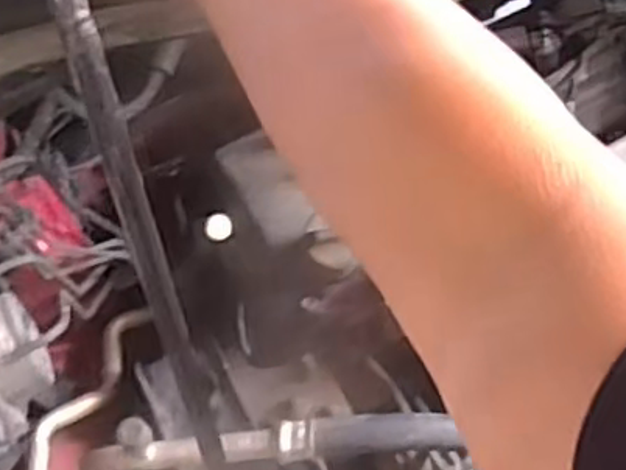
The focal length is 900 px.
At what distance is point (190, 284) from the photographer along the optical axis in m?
0.87

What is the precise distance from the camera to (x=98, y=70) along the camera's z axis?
0.22 meters

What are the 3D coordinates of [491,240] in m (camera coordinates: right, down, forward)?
(0.052, 0.001, 0.256)

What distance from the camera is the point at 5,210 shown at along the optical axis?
692 millimetres

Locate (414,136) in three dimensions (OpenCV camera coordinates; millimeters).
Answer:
(32, -30, 272)

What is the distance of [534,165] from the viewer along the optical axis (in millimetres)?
253

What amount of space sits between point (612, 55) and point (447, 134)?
547mm

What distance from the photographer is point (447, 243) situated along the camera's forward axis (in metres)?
0.27

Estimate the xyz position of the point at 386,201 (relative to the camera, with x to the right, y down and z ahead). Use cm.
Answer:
(2.4, -1.1, 28.3)

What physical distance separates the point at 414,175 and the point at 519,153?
0.03m

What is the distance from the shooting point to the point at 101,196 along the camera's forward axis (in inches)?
38.46

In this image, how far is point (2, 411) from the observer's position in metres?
0.67

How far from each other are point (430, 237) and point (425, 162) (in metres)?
0.02

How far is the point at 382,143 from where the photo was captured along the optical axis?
28.1 centimetres

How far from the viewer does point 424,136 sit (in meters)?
0.27
